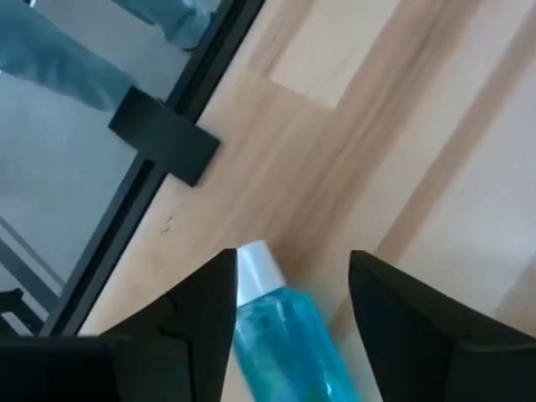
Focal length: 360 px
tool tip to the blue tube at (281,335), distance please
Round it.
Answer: About 3 cm
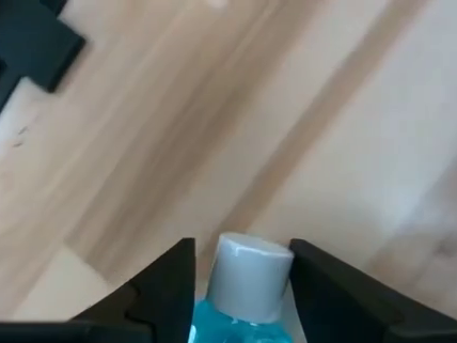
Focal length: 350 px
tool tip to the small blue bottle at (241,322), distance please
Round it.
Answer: About 2 cm
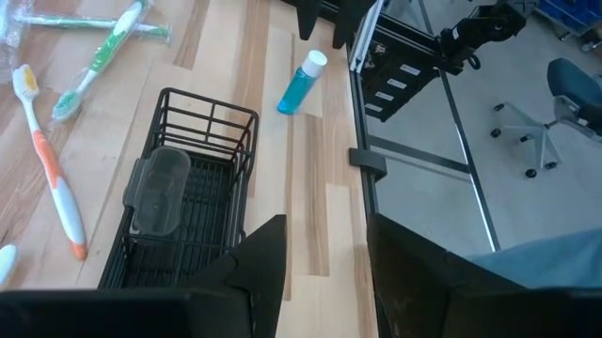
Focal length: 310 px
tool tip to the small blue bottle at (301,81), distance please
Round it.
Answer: About 27 cm
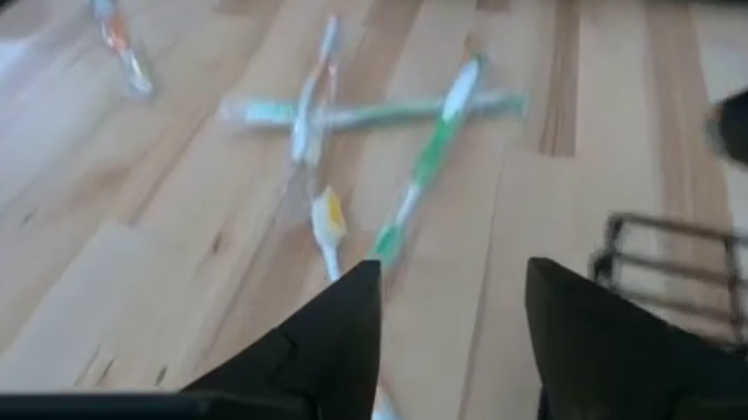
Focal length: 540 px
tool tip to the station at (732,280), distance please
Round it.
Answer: About 23 cm
